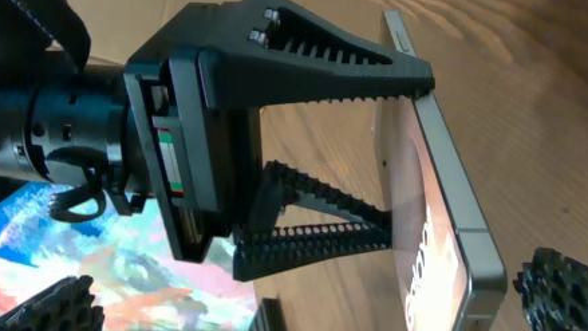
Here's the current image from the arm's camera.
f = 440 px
<question>How far in front of the end effector tip, along its axis, is the phone?</question>
<answer>0.7 centimetres.</answer>
<question>Is the phone left or right of the robot hand?</question>
<answer>Right.</answer>
